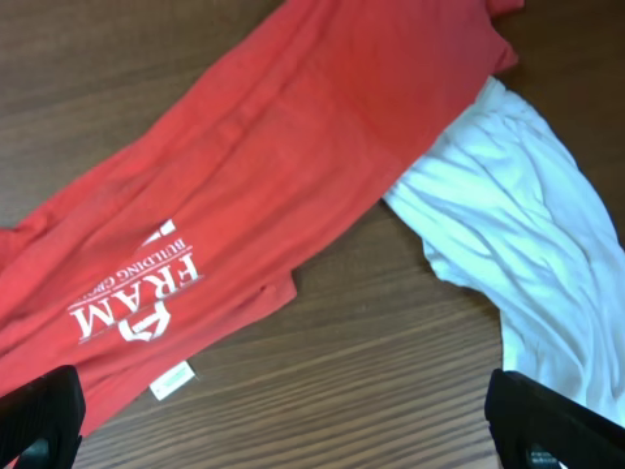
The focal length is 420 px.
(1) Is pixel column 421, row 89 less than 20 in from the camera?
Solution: Yes
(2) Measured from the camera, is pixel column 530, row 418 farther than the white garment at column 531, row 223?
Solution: No
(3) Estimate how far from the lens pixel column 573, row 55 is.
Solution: About 39.0 cm
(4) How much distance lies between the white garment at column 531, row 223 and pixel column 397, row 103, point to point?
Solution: About 14.7 cm
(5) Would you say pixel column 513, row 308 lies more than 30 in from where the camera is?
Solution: No
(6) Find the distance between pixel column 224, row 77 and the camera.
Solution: About 36.4 cm
